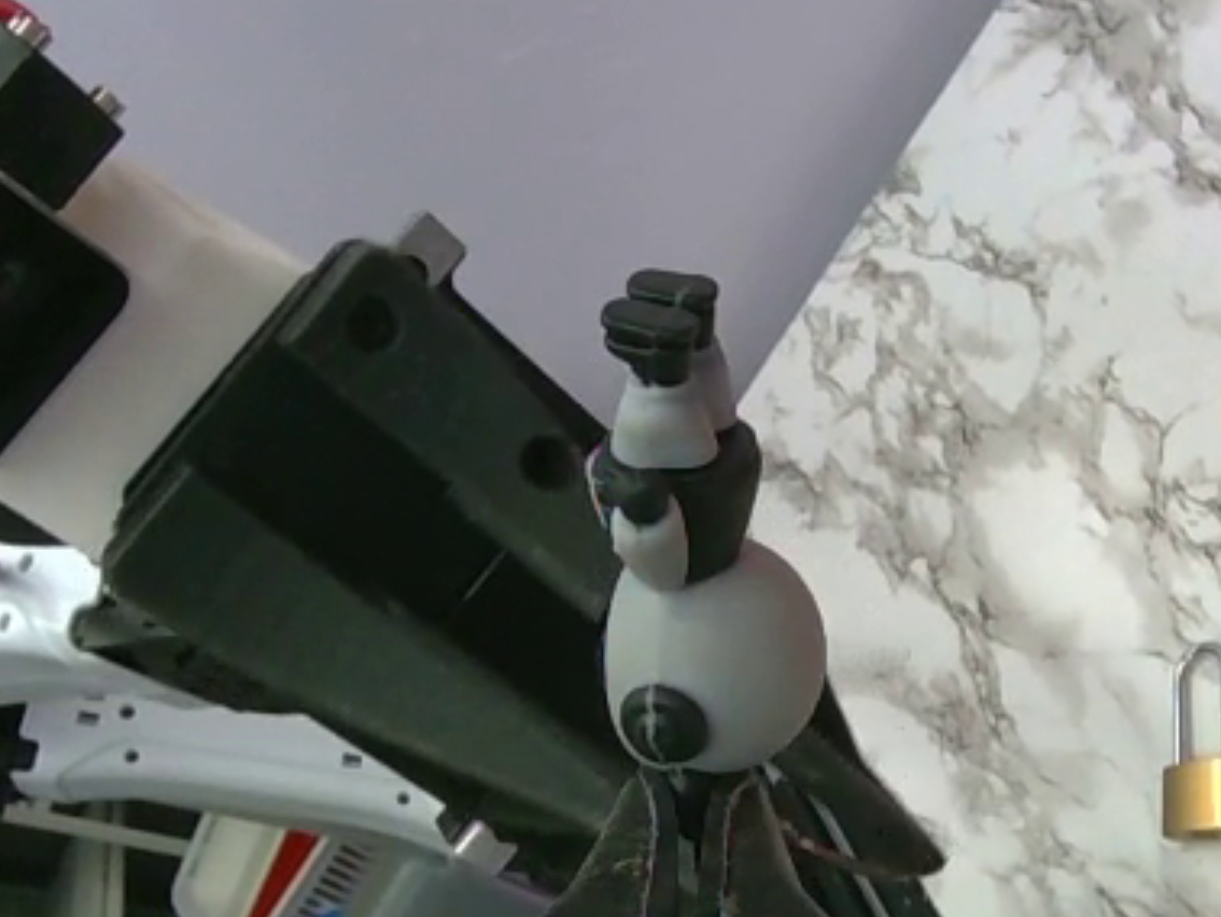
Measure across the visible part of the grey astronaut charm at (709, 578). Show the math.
Physical size: about 5.1 cm
Opposite edges: (684, 275), (725, 771)
Apparent size = sqrt((725 - 684)^2 + (771 - 275)^2) = 498 px
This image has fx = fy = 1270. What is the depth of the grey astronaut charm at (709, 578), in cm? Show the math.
Distance from the camera = focal length * physical size / apparent size = 1270 * 5.1 / 498 = 13.0 cm
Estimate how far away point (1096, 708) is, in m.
0.508
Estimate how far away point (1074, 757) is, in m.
0.510
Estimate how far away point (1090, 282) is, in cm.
58.0
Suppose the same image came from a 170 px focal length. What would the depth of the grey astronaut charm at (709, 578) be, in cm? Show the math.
Distance from the camera = focal length * physical size / apparent size = 170 * 5.1 / 498 = 1.7 cm
